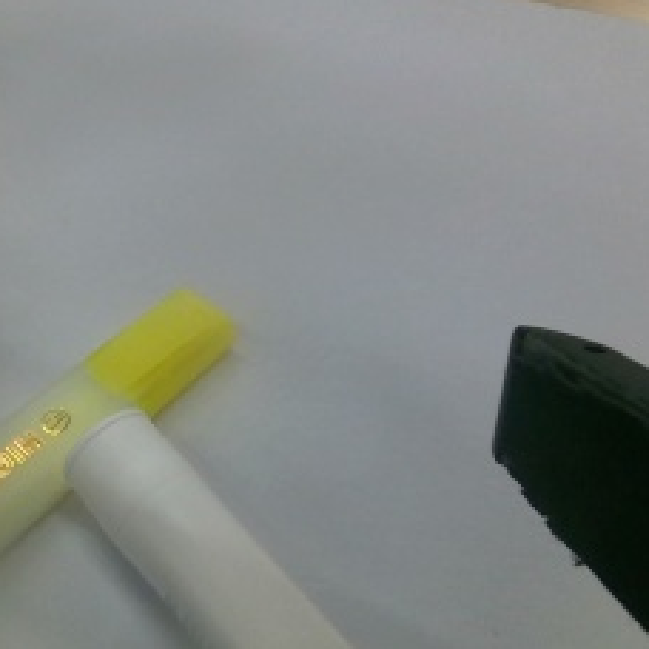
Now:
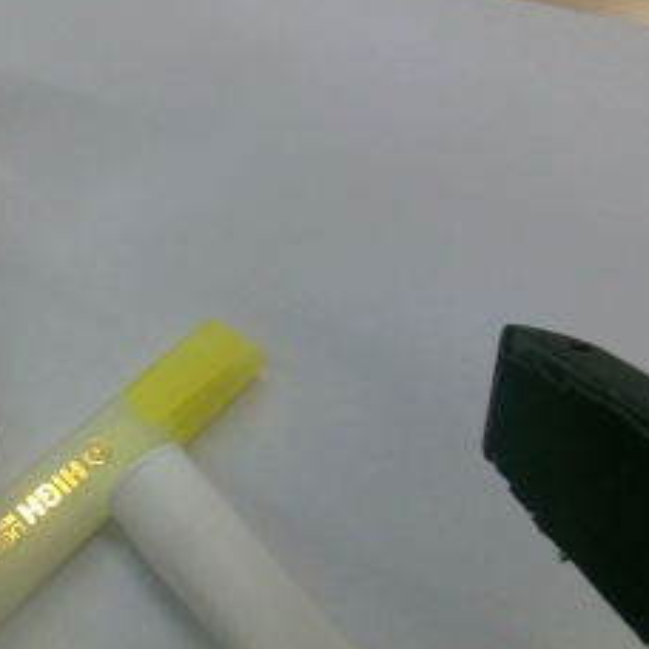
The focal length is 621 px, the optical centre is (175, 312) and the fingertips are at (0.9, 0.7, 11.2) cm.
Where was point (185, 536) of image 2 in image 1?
[146, 504]
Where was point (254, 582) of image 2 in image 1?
[225, 554]
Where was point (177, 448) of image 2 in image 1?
[140, 413]
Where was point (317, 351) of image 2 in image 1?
[295, 326]
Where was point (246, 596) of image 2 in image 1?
[213, 567]
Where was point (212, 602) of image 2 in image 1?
[175, 574]
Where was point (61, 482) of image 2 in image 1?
[14, 451]
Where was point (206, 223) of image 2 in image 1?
[179, 200]
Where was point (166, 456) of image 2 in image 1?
[127, 421]
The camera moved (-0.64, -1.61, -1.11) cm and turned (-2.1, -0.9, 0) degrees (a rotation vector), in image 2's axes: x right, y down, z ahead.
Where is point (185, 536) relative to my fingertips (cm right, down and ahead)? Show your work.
Same point in image 1: (146, 504)
Lens distortion: small
With the camera's turn undone = (146, 504) rotated by (2.1, 0.9, 0) degrees = (156, 479)
Parallax in y = 479 - 536 = -57 px
Pixels from centre = 479 - 312 = 167 px
Depth = (focal length * move down - pixels from centre * move ahead) / parallax = (621 * (-1.61) - 167 * (-1.11)) / (-57) = (-999.81 - (-185.37)) / (-57) = -814.44 / (-57) = 14.3 cm
Right of the camera = (x - centre x) * depth / focal length = (185 - 175) * 14.3 / 621 = 0.2 cm
Down from the camera = (y - centre y) * depth / focal length = (536 - 312) * 14.3 / 621 = 5.2 cm
From the fingertips = (right, down, depth) - fingertips = (0.2, 5.2, 14.3) - (0.9, 0.7, 11.2) = (-0.7, 4.5, 3.1) cm
Is that point where the fingertips would close? no
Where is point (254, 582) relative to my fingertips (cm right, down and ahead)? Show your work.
Same point in image 1: (225, 554)
Lens distortion: small
With the camera's turn undone = (225, 554) rotated by (2.1, 0.9, 0) degrees = (234, 528)
Parallax in y = 528 - 582 = -54 px
Pixels from centre = 528 - 312 = 216 px
Depth = (focal length * move down - pixels from centre * move ahead) / parallax = (621 * (-1.61) - 216 * (-1.11)) / (-54) = (-999.81 - (-239.76)) / (-54) = -760.05 / (-54) = 14.1 cm
Right of the camera = (x - centre x) * depth / focal length = (254 - 175) * 14.1 / 621 = 1.8 cm
Down from the camera = (y - centre y) * depth / focal length = (582 - 312) * 14.1 / 621 = 6.1 cm
From the fingertips = (right, down, depth) - fingertips = (1.8, 6.1, 14.1) - (0.9, 0.7, 11.2) = (0.9, 5.4, 2.9) cm
Is that point where the fingertips would close? no
